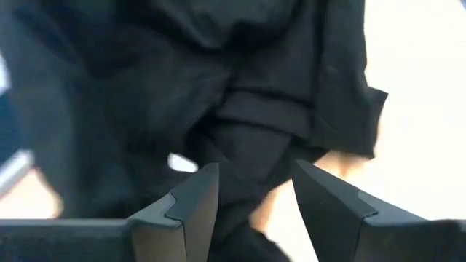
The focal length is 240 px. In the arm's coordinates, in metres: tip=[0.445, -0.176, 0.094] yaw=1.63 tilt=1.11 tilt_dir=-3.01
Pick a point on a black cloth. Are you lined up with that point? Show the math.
Black cloth: at (214, 80)
Where the gripper would land if lowered vertically: (265, 242)
Offset right in the picture ≈ -0.027 m
Offset up in the picture ≈ 0.094 m
Picture right, in the arm's axes = (cos(yaw), sin(yaw)) = (cos(1.63), sin(1.63)) = (-0.059, 0.998)
Picture up, in the arm's axes = (-sin(yaw), cos(yaw)) = (-0.998, -0.059)
Move = offset right × picture right + offset up × picture up = -0.027 × (-0.059, 0.998) + 0.094 × (-0.998, -0.059) = (-0.092, -0.032) m
New position = tip + move = (0.445, -0.176) + (-0.092, -0.032) = (0.353, -0.208) m
Distance to move = √((-0.092)² + (-0.032)²) = 0.097 m
Lined up (within 0.02 m)? 0.097 ≥ 0.02, so no
